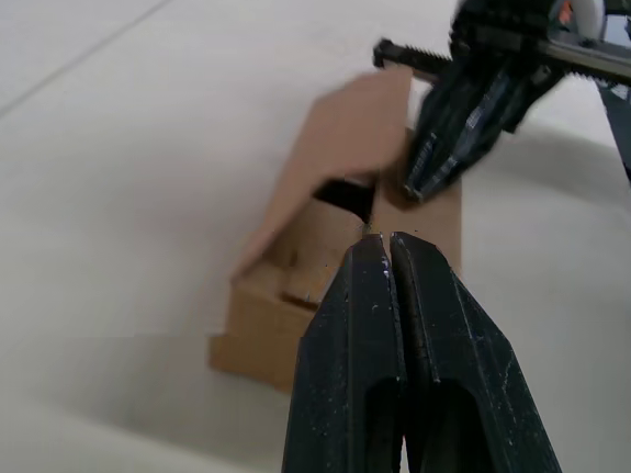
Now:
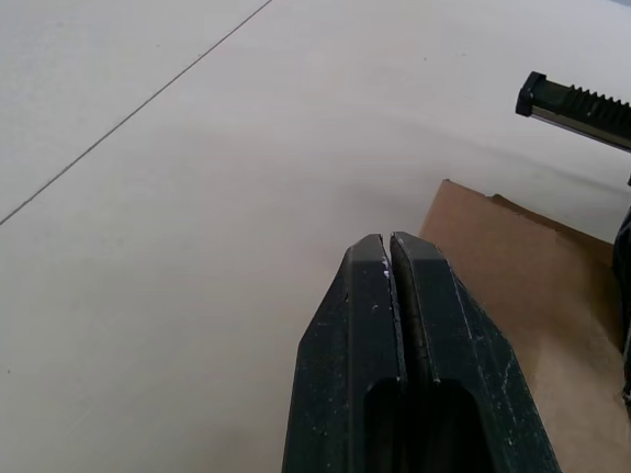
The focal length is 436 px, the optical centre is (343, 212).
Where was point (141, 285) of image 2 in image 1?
[90, 182]
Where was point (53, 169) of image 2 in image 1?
[13, 93]
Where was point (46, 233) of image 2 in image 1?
[9, 140]
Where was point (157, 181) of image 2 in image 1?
[105, 108]
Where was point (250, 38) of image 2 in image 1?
out of view
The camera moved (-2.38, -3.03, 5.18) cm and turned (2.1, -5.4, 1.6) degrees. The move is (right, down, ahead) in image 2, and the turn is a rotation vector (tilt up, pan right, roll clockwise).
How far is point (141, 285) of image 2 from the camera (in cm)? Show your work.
In image 1: (90, 182)
Lens distortion: small
Without the rotation = (90, 182) rotated by (-2.1, 5.4, -1.6) degrees = (142, 205)
Parallax in y = 205 - 285 = -80 px
Pixels from centre = 205 - 212 = -7 px
Depth = (focal length * move down - pixels from centre * move ahead) / parallax = (436 * (-3.03) - (-7) * 5.18) / (-80) = (-1321.08 - (-36.26)) / (-80) = -1284.82 / (-80) = 16.1 cm
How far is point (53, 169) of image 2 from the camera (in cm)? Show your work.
In image 1: (13, 93)
Lens distortion: small
Without the rotation = (13, 93) rotated by (-2.1, 5.4, -1.6) degrees = (73, 125)
Parallax in y = 125 - 169 = -44 px
Pixels from centre = 125 - 212 = -87 px
Depth = (focal length * move down - pixels from centre * move ahead) / parallax = (436 * (-3.03) - (-87) * 5.18) / (-44) = (-1321.08 - (-450.66)) / (-44) = -870.42 / (-44) = 19.8 cm
